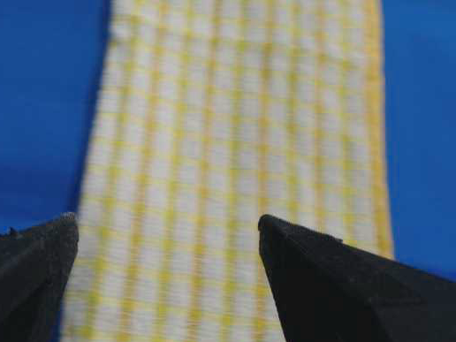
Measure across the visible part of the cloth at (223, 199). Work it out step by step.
Physical size ≈ 13.7 cm
Edges: (81, 199), (386, 199)
Apparent size = 386 − 81 = 305 px
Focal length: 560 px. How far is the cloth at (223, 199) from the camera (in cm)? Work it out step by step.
Distance from the camera = focal length × physical size / apparent size = 560 × 13.7 / 305 = 25.2 cm
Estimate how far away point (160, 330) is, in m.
0.22
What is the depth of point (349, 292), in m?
0.09
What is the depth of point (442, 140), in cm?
27.1
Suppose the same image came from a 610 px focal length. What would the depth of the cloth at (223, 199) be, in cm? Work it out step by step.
Distance from the camera = focal length × physical size / apparent size = 610 × 13.7 / 305 = 27.4 cm
